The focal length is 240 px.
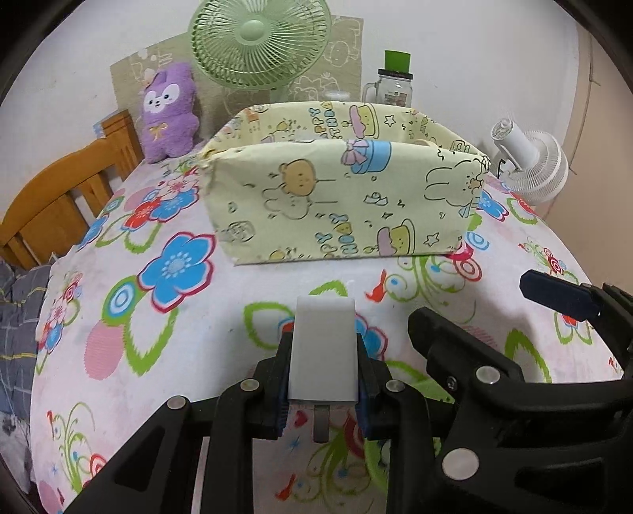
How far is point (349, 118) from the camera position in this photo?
228mm

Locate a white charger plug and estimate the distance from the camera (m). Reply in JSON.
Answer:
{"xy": [323, 344], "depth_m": 0.091}

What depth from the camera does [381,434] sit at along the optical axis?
6.2 cm

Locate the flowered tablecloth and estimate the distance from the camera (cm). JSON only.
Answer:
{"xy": [198, 336], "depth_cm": 15.4}

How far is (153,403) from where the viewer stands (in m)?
0.12

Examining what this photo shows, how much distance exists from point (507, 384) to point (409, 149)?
0.13 meters

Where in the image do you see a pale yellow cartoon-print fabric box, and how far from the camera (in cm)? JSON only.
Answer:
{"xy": [344, 198], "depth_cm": 14.4}

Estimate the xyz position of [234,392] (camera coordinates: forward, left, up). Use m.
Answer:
(0.071, 0.028, -0.038)

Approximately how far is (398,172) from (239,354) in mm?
152

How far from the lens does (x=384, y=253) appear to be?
0.19 m

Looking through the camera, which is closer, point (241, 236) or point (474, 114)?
point (241, 236)

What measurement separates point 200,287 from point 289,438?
5.24 inches

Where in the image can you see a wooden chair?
(59,198)

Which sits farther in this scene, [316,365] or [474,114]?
[474,114]

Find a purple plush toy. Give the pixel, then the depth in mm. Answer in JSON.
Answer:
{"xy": [168, 111], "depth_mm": 325}

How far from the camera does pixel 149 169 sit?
0.37 metres

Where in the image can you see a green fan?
(259, 40)

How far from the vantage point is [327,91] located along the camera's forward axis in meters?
0.42

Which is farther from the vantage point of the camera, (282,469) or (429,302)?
(429,302)

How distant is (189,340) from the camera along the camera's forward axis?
15.2 cm

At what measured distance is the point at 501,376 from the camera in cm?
4.7

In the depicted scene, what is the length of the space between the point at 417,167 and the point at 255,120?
0.19 m

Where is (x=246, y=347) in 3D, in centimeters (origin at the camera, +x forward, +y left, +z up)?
(15.0, 4.8, -4.7)
